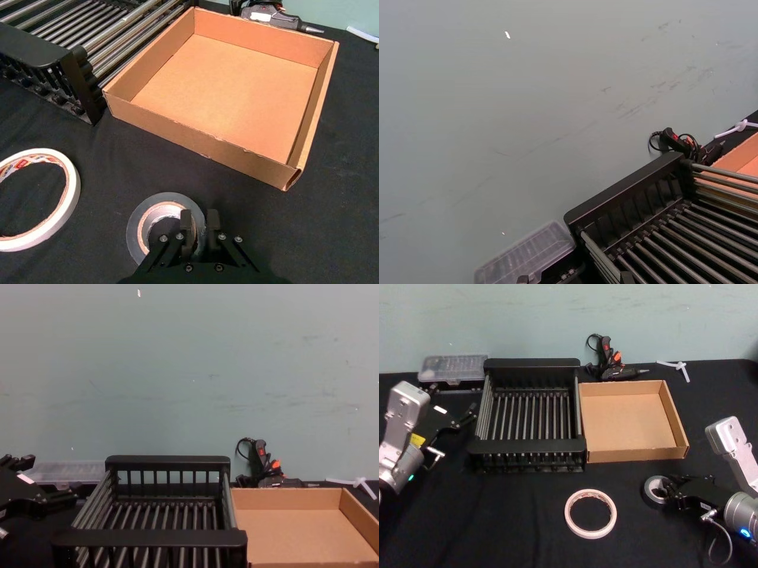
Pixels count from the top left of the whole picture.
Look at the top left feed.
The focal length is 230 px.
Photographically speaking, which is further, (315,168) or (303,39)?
(303,39)

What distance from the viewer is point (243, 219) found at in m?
0.197

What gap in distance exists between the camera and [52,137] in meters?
0.252

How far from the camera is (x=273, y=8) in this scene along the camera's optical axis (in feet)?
1.114

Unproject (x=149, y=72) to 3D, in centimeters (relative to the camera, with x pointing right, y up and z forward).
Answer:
(-5.2, 9.2, 29.3)

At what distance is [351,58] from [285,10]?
0.135m

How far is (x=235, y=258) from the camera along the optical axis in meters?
0.138

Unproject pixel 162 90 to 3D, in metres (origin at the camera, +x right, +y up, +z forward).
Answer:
(-0.035, 0.068, 0.289)

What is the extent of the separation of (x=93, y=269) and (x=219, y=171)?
0.132 metres

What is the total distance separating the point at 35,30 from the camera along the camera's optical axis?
1.164 feet

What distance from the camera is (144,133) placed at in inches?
9.96

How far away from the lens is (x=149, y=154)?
237 millimetres

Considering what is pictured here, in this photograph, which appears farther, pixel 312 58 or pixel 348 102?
pixel 312 58

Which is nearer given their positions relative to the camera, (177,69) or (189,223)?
(189,223)

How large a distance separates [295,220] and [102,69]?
0.774ft

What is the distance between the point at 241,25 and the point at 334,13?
15.9 centimetres

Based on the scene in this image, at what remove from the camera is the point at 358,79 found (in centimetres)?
29.7

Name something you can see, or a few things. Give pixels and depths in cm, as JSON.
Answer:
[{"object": "silver tape", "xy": [153, 222], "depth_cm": 19.0}, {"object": "black box", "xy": [35, 53], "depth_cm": 19.2}, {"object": "white tape", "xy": [42, 195], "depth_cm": 21.3}, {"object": "brown box", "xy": [195, 145], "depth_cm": 22.8}]
